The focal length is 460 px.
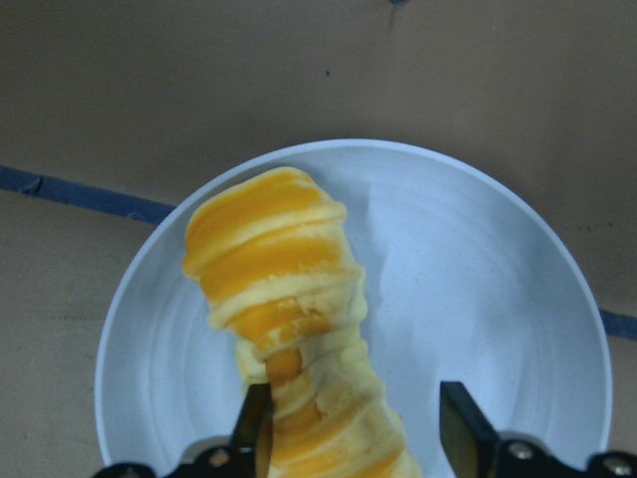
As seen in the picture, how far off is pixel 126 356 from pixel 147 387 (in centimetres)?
1.7

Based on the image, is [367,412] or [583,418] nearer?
[367,412]

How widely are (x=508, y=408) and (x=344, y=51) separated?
0.153 metres

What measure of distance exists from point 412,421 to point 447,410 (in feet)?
0.197

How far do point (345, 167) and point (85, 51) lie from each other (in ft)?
0.416

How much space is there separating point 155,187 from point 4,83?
0.081 m

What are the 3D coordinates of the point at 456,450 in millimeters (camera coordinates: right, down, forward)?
(39, 64, 136)

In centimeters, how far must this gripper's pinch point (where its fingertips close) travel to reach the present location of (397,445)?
2.0

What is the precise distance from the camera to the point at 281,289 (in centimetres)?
15.6

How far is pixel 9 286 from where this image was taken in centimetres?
20.4

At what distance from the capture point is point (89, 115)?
20.1 cm

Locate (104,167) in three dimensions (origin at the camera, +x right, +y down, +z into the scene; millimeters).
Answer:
(-97, -30, 202)

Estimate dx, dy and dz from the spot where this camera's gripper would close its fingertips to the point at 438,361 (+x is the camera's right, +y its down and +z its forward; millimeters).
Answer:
(38, -6, 39)

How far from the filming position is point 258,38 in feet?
0.656

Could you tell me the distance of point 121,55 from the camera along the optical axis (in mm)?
201

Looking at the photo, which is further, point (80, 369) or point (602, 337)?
point (80, 369)

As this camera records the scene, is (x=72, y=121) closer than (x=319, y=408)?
No

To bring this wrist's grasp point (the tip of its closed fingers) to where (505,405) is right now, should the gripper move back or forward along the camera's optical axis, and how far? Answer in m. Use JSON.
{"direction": "back", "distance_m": 0.020}

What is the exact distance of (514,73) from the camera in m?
0.200

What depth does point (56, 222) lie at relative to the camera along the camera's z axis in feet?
0.666

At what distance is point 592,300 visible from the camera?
6.87 inches

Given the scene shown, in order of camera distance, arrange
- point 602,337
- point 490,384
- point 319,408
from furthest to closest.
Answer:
point 490,384
point 602,337
point 319,408

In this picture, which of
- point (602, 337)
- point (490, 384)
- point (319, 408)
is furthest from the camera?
point (490, 384)

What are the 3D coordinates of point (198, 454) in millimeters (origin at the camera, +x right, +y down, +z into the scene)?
(-31, 55, 115)

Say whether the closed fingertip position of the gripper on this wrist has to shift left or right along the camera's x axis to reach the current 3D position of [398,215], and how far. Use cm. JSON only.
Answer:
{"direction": "right", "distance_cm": 2.0}

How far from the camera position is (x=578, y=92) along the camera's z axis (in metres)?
0.199

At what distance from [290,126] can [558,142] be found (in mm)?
117
